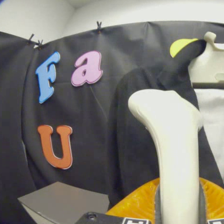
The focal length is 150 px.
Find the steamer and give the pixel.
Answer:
[172,153]

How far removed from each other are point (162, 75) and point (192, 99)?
0.222 ft

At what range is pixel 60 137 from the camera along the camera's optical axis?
877 millimetres

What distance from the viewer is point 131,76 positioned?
284mm

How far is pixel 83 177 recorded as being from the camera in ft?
2.637

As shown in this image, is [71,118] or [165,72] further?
[71,118]

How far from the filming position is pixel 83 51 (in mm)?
871

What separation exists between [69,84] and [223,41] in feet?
2.956

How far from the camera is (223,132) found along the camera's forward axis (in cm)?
19.0

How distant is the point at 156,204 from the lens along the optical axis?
83mm

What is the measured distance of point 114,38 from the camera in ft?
2.658

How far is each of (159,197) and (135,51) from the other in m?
0.793

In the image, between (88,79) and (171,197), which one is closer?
(171,197)

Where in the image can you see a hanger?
(221, 66)

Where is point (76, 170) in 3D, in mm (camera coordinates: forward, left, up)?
(824, 241, -366)

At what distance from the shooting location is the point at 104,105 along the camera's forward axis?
77.9 centimetres

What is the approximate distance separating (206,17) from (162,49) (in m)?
0.412

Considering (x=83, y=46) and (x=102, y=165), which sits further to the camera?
(x=83, y=46)

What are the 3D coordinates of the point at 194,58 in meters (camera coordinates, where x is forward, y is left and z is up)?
(0.248, -0.147, 0.123)
